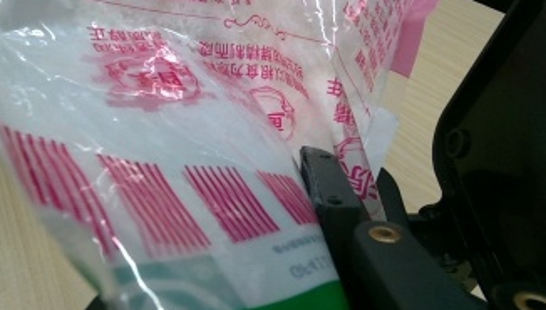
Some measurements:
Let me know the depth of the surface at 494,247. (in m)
I'd estimate 0.090 m.
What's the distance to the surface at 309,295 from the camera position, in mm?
68 mm, roughly.
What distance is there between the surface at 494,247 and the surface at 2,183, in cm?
Best guess: 25.8 cm.
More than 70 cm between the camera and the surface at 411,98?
no
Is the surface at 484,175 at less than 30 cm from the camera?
yes
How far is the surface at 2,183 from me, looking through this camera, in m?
Around 0.221 m.
